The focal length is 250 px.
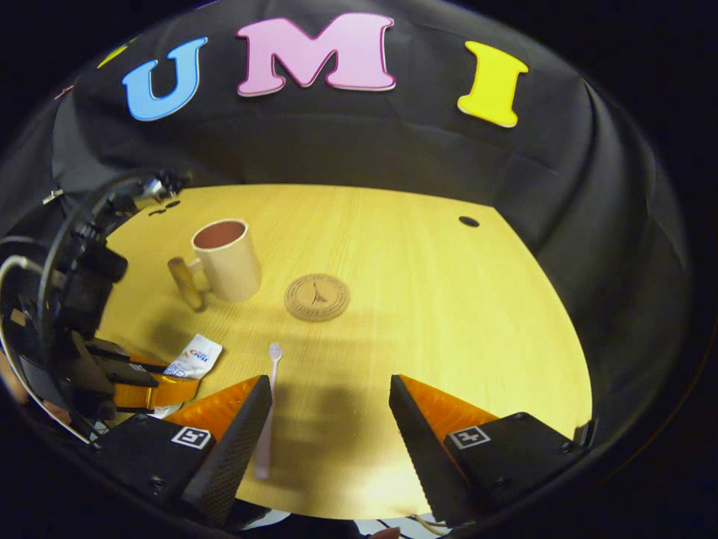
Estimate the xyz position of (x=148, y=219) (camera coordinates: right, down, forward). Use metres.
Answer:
(-0.604, -0.176, 0.485)

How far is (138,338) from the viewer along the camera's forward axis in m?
0.20

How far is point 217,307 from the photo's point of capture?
0.27 meters

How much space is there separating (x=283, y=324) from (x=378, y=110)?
0.55 m

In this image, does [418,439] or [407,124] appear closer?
[418,439]

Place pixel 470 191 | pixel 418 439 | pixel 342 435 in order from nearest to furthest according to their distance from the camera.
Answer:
pixel 418 439
pixel 342 435
pixel 470 191

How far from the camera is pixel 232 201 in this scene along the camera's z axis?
53.6cm

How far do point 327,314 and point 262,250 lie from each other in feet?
0.62

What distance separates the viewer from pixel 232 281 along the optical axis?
264 mm

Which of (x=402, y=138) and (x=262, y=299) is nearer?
(x=262, y=299)

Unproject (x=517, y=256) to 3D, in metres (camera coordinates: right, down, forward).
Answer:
(0.325, -0.032, 0.410)

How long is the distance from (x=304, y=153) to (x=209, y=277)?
463 millimetres

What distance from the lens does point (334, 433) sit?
0.16 meters

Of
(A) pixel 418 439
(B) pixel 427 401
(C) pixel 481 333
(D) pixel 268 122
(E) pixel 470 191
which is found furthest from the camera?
(E) pixel 470 191

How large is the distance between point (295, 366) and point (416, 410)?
0.15 m

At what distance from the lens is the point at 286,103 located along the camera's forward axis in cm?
42.1

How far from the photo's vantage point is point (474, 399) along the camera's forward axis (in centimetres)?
18.5

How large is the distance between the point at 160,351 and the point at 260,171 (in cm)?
58.3

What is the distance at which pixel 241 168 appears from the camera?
1.886ft

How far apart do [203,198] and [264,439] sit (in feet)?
2.26

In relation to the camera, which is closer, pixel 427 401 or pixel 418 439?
pixel 418 439

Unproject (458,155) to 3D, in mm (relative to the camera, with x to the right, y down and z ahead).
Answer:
(270, -331, 520)

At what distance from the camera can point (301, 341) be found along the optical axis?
23.6 centimetres
